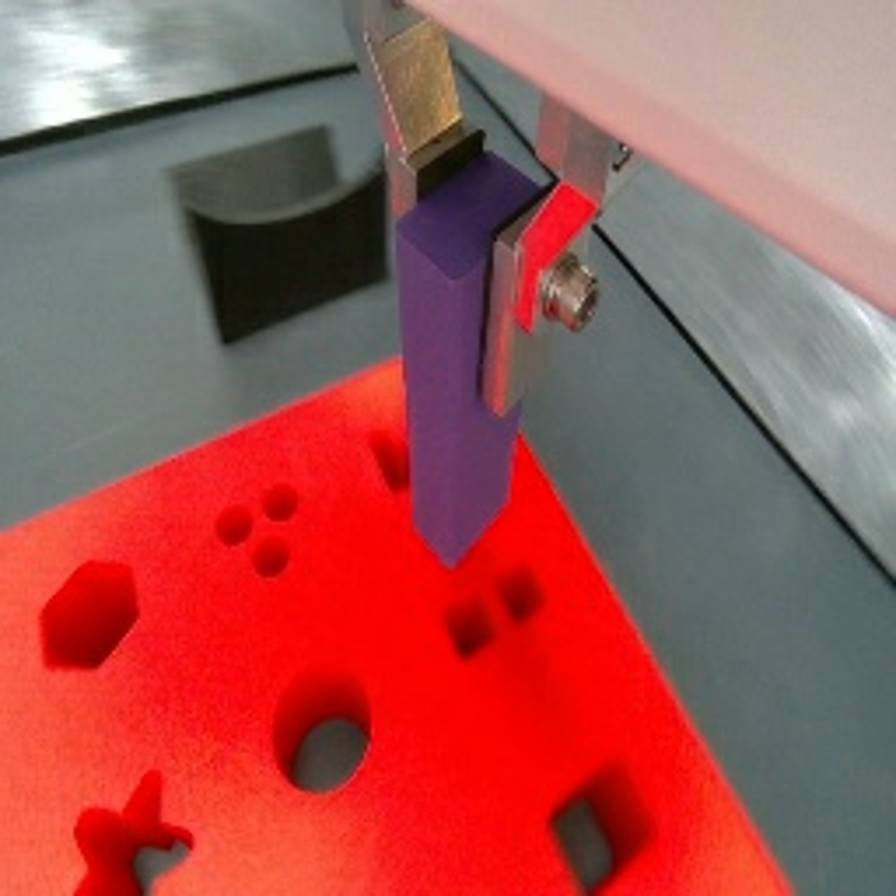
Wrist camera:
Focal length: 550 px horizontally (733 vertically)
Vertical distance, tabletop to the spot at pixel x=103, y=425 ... 0.0cm
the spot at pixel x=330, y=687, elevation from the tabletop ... 3.4cm
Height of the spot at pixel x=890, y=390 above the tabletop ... 4.4cm
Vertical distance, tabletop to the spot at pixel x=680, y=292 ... 1.5cm
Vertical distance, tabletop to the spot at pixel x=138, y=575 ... 5.0cm
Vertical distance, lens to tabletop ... 25.0cm
